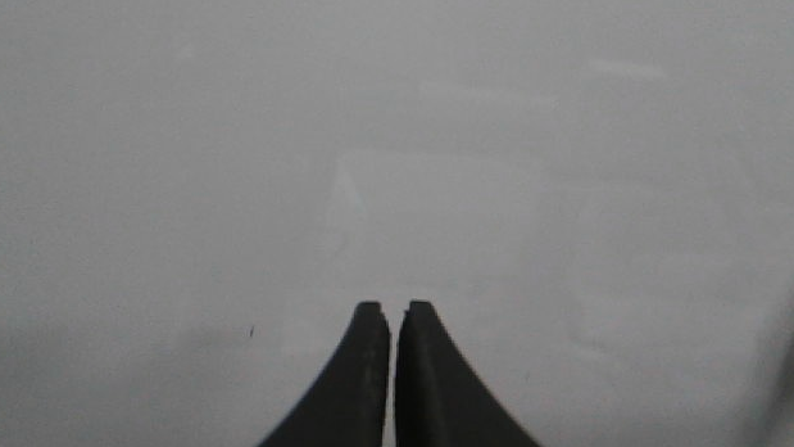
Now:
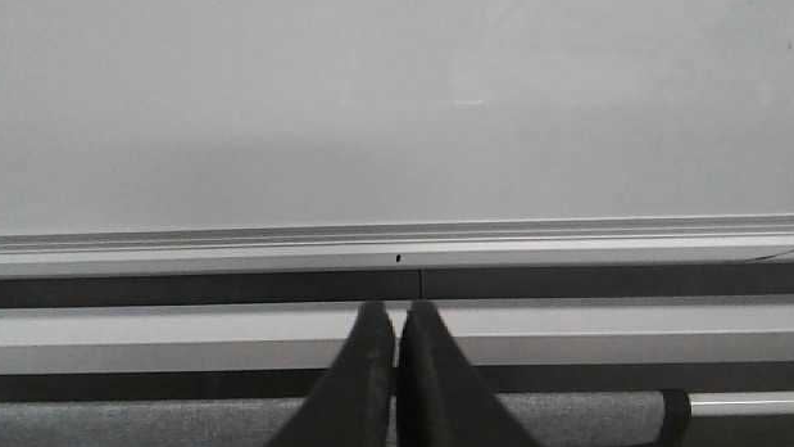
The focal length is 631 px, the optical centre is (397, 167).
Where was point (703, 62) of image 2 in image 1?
hidden
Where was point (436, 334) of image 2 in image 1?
on the gripper
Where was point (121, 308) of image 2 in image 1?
out of view
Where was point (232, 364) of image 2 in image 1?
out of view
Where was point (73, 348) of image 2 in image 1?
out of view
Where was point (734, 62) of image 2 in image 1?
hidden
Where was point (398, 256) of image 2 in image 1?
out of view
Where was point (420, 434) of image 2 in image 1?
on the gripper
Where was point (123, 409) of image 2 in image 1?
out of view
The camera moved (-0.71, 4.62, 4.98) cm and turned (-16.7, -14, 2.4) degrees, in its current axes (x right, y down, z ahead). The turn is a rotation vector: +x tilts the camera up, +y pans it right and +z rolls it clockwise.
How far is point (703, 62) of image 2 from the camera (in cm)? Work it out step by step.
In image 1: hidden, so can't triangulate
Estimated depth ≈ 19.5 cm
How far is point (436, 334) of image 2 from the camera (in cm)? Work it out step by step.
In image 1: it moves with the camera, so can't triangulate
Estimated depth ≈ 9.6 cm
